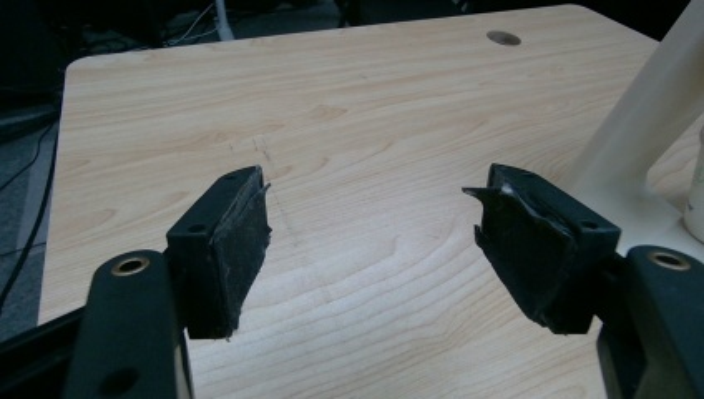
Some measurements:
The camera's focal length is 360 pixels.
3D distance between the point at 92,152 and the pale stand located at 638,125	0.400 m
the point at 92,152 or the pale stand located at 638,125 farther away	the point at 92,152
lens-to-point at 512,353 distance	0.214 m
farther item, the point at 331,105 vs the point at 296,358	the point at 331,105
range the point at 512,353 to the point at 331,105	0.271 m
